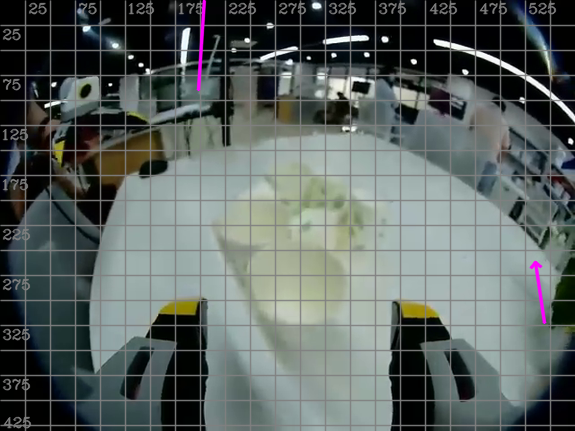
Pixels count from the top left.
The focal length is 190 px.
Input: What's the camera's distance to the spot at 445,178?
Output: ~0.59 meters.
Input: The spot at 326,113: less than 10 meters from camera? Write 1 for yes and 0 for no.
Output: 1
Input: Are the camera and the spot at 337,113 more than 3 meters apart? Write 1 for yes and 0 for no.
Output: 1
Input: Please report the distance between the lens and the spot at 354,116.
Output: ~4.82 meters.
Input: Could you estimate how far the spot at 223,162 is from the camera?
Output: ~0.49 meters.
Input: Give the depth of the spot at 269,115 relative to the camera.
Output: ~5.10 meters.
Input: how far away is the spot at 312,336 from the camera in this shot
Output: ~0.16 meters.
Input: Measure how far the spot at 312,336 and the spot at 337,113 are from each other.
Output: ~5.75 meters.
